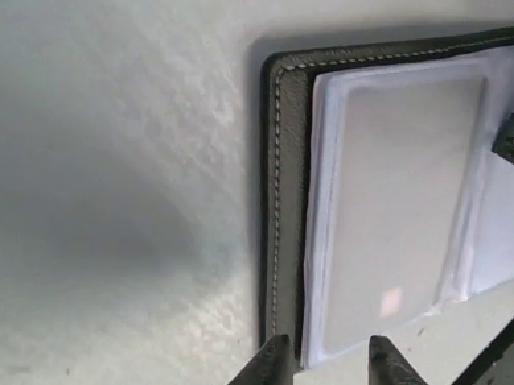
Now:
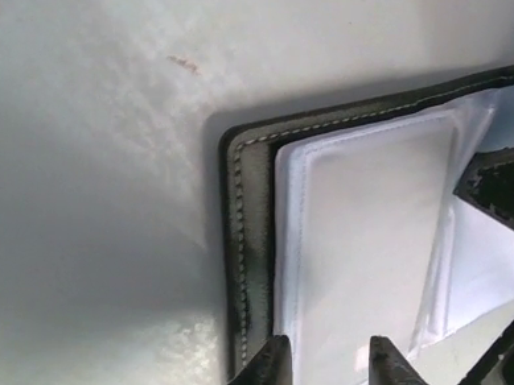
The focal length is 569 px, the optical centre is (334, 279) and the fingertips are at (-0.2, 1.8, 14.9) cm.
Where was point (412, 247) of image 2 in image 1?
[440, 192]
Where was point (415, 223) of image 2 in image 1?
[443, 168]
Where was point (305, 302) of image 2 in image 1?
[336, 236]
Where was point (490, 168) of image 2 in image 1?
out of view
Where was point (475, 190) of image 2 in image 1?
[513, 147]
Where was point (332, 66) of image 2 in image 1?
[369, 5]
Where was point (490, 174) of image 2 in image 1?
out of view
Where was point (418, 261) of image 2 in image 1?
[445, 208]
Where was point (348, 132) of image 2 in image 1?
[382, 68]
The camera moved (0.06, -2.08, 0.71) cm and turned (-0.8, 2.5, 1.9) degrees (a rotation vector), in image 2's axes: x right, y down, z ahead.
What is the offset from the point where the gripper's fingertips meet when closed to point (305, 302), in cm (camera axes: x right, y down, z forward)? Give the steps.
Match in image 1: (336, 236)
Lens distortion: small
Corrected for the turn = (336, 236) rotated by (0.8, -2.5, -1.9) degrees = (310, 228)
Shift in y = 228 − 302 = -74 px
Pixels from centre = 228 − 279 = -51 px
Depth = (focal length × move down − pixels from centre × move ahead) ÷ shift = (569 × (-2.08) − (-51) × 0.71) ÷ (-74) = (-1183.52 − (-36.21)) ÷ (-74) = -1147.31 ÷ (-74) = 15.5 cm
Right of the camera = (x − centre x) × depth ÷ focal length = (305 − 334) × 15.5 ÷ 569 = -0.8 cm
Down from the camera = (y − centre y) × depth ÷ focal length = (302 − 279) × 15.5 ÷ 569 = 0.6 cm
From the fingertips = (right, down, depth) − fingertips = (-0.8, 0.6, 15.5) − (-0.2, 1.8, 14.9) = (-0.6, -1.2, 0.6) cm
If I closed now, would that point be between the fingertips? maybe
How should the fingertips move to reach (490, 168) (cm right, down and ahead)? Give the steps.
Match in image 1: out of view, so can't triangulate
Depth ≈ 17.4 cm
Right of the camera = (x − centre x) × depth ÷ focal length = (490 − 334) × 17.4 ÷ 569 = 4.8 cm
Down from the camera = (y − centre y) × depth ÷ focal length = (168 − 279) × 17.4 ÷ 569 = -3.4 cm
From the fingertips = (right, down, depth) − fingertips = (4.8, -3.4, 17.4) − (-0.2, 1.8, 14.9) = (5.0, -5.2, 2.5) cm
If I closed now, would that point be between the fingertips? no
